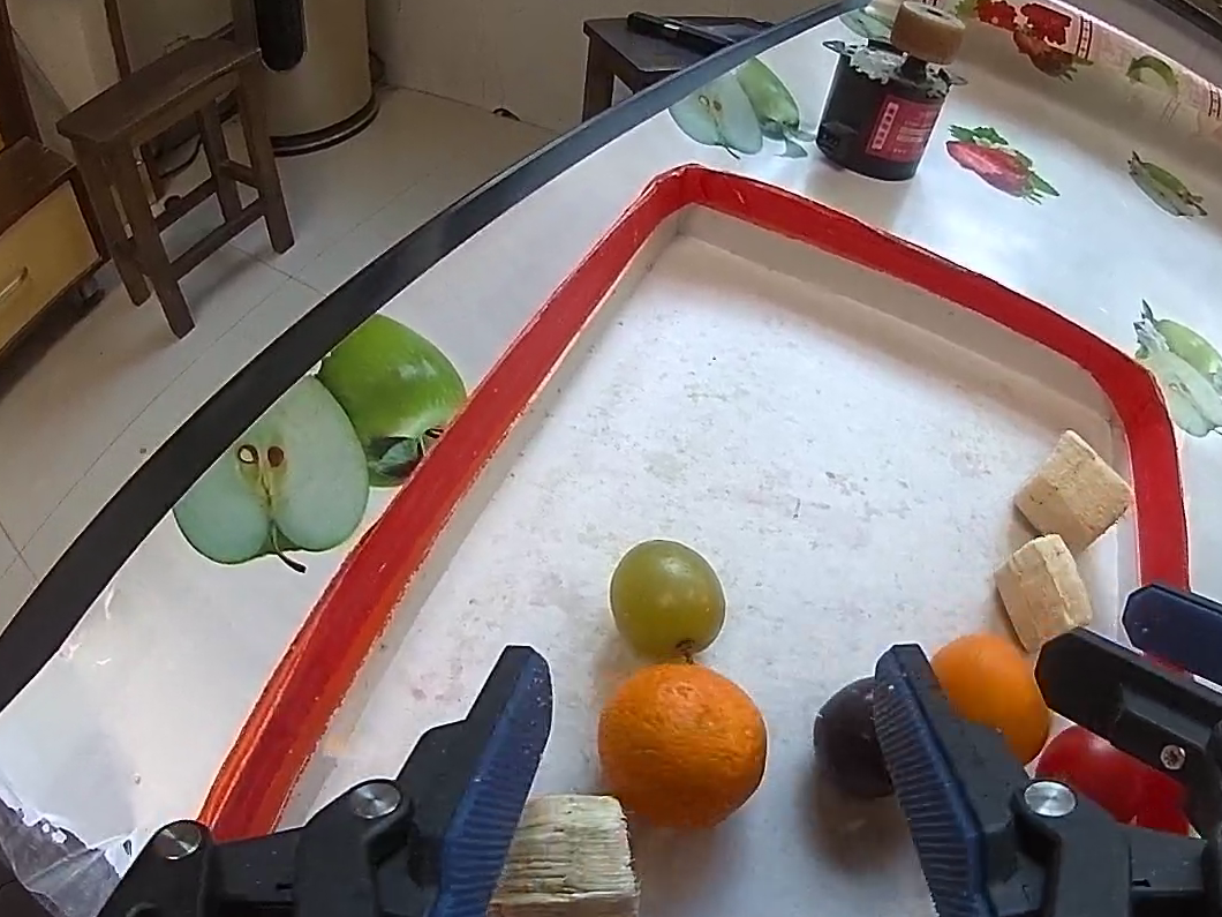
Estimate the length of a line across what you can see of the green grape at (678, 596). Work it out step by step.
True size ≈ 2.5 cm
Edges: (610, 604), (723, 592)
Apparent size = √((723 − 610)² + (604 − 592)²) = 114 px
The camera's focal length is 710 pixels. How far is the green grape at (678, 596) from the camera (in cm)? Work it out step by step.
Distance = focal length × true size ÷ apparent size = 710 × 2.5 ÷ 114 = 15.6 cm
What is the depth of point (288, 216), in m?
1.362
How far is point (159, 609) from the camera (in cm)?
13.7
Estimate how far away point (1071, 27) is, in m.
0.412
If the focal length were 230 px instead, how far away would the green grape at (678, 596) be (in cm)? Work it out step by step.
Distance = focal length × true size ÷ apparent size = 230 × 2.5 ÷ 114 = 5.0 cm
